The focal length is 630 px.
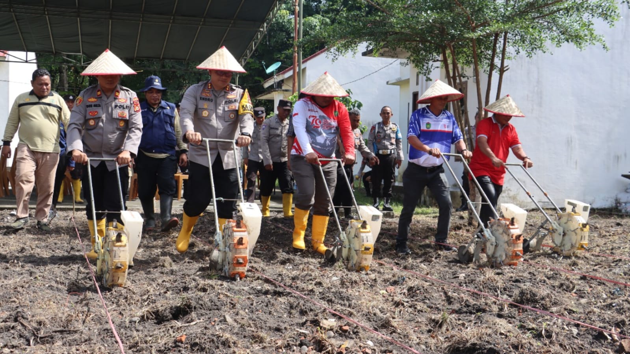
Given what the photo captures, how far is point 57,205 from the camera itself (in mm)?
10562

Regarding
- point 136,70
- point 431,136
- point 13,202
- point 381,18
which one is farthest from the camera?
point 136,70

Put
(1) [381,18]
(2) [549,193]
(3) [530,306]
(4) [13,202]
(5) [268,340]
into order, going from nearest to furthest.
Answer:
(5) [268,340] → (3) [530,306] → (1) [381,18] → (4) [13,202] → (2) [549,193]

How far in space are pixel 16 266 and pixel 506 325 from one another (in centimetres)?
425

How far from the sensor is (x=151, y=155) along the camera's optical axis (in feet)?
25.2

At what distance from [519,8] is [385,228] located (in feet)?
11.4

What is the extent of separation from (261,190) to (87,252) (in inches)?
153

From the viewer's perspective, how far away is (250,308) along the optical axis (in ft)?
14.4

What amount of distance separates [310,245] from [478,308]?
294 cm

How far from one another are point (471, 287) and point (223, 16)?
8502 millimetres

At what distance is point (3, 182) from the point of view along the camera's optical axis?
37.6ft

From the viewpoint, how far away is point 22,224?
773 centimetres

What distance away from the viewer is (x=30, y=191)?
7.81 m

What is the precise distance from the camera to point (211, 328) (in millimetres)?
3896

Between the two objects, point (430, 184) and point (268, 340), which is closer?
point (268, 340)

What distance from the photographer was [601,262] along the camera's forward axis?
6.78 meters

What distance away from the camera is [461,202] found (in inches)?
494

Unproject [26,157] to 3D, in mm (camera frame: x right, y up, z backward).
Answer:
(-3498, 234, -7688)

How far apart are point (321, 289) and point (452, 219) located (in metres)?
5.58

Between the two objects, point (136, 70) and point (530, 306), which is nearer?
point (530, 306)

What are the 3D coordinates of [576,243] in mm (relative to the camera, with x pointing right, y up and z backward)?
(2831, -722, -6859)

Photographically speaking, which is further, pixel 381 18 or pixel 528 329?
pixel 381 18

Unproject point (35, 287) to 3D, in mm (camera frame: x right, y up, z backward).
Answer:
(-2151, -851, -4867)
